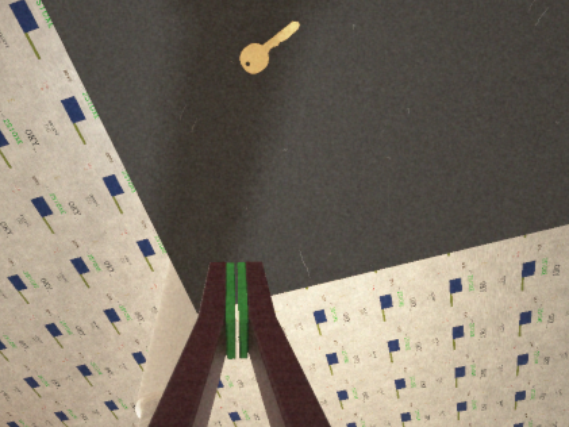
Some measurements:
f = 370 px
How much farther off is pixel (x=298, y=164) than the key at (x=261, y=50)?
6.4 cm
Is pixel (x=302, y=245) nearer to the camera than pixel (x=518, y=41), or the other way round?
pixel (x=518, y=41)
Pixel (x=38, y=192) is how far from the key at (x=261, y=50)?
101.0 cm
